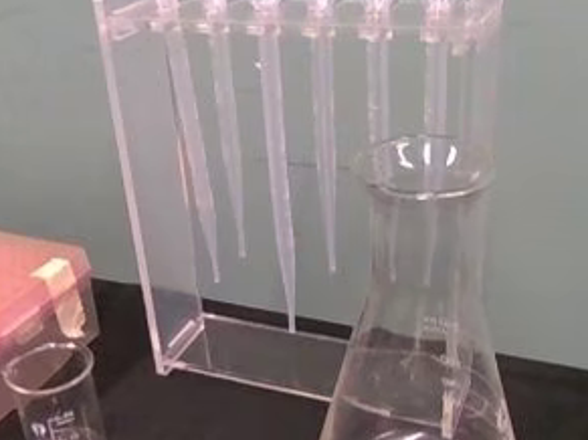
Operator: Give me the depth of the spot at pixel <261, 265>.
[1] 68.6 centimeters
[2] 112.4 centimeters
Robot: [1] 68.6 centimeters
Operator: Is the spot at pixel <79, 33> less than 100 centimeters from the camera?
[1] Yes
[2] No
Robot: [1] Yes
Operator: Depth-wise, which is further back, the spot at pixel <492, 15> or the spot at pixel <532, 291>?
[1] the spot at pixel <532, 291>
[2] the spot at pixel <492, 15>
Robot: [1] the spot at pixel <532, 291>
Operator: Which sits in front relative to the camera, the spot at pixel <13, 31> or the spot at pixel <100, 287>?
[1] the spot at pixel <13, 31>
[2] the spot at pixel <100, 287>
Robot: [2] the spot at pixel <100, 287>
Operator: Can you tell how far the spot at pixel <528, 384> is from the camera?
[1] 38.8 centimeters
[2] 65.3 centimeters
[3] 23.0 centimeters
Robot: [1] 38.8 centimeters
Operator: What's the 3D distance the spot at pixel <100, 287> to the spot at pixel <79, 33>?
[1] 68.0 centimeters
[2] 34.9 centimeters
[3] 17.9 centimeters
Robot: [2] 34.9 centimeters
